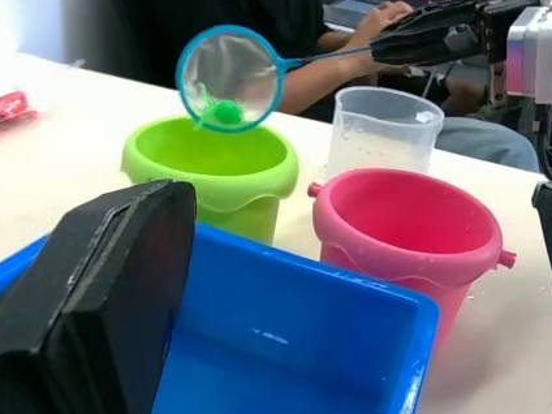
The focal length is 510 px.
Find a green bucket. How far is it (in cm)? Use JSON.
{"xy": [169, 143], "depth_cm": 35.2}
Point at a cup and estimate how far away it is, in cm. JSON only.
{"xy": [404, 228], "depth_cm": 34.3}
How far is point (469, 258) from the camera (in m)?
0.266
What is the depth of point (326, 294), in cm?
25.9
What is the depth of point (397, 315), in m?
0.250
